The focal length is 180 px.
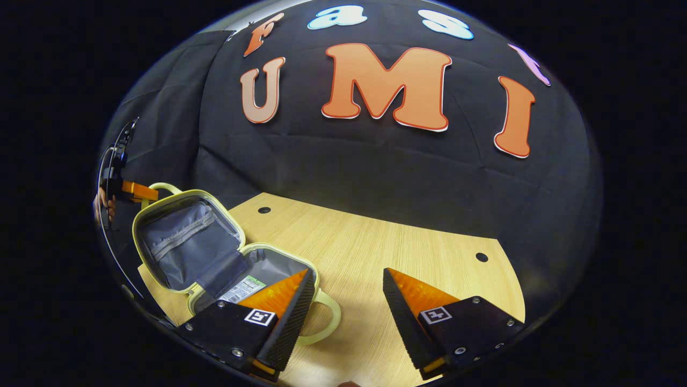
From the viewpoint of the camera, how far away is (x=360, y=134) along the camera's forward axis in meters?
0.516

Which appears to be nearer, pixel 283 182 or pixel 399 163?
pixel 399 163

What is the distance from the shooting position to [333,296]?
352mm

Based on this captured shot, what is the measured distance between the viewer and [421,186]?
53.6 centimetres

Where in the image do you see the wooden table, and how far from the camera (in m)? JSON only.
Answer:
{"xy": [375, 252], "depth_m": 0.508}

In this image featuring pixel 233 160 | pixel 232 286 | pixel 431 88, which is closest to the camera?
pixel 232 286

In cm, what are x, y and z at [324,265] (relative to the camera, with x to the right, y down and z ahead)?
(-6.0, 21.4, 44.6)

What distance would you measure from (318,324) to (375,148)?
569 millimetres

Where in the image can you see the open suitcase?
(214, 252)

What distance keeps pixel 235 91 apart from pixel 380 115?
694 mm

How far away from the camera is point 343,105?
1.572 feet

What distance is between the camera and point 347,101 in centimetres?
46.8

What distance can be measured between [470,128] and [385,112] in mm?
270

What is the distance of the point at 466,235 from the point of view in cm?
58.3

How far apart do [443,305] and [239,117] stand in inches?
35.75

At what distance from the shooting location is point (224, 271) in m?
0.290

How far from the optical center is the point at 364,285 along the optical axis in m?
0.391

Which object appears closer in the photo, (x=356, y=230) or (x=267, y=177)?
(x=356, y=230)

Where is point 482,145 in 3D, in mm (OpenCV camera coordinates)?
(417, -182, 377)
